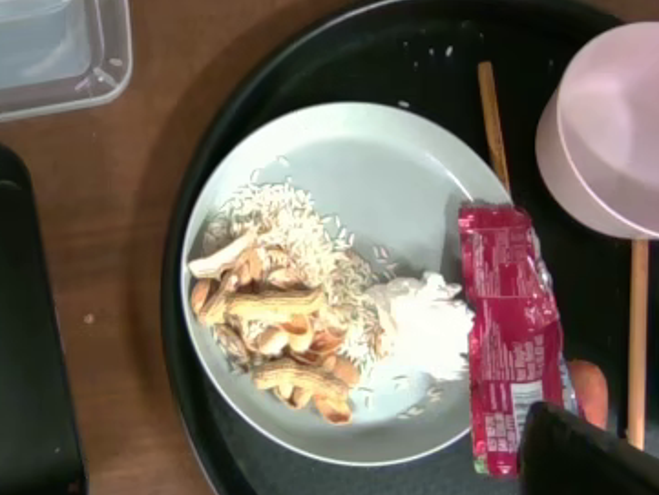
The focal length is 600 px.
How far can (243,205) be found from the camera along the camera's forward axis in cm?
31.4

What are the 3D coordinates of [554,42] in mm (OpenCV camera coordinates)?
(136, -126, 385)

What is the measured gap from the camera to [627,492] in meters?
0.078

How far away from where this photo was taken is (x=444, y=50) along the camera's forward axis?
36.6cm

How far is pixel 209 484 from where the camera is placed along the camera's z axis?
299 millimetres

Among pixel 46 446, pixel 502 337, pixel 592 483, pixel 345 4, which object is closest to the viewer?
pixel 592 483

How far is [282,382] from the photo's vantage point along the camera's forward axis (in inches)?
11.68

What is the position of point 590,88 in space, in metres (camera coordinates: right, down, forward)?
(0.151, -0.094, 0.371)

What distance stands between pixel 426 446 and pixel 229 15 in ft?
0.862

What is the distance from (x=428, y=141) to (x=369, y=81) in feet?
0.167

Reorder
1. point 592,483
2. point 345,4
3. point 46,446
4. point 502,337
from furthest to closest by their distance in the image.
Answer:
point 345,4 > point 502,337 > point 46,446 > point 592,483

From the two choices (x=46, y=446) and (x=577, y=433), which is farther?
(x=46, y=446)

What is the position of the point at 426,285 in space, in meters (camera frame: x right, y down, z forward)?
(0.050, 0.020, 0.333)

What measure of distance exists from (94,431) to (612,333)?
292mm

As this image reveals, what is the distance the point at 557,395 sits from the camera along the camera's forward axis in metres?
0.306

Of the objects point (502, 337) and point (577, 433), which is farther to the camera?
point (502, 337)

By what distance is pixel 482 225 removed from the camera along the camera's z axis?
13.21 inches

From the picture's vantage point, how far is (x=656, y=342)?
0.372m

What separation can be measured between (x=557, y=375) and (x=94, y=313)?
234 mm

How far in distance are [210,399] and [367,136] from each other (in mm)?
165

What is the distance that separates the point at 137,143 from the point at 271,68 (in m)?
0.084

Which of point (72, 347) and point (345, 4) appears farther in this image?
point (345, 4)

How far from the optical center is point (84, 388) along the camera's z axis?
290 millimetres
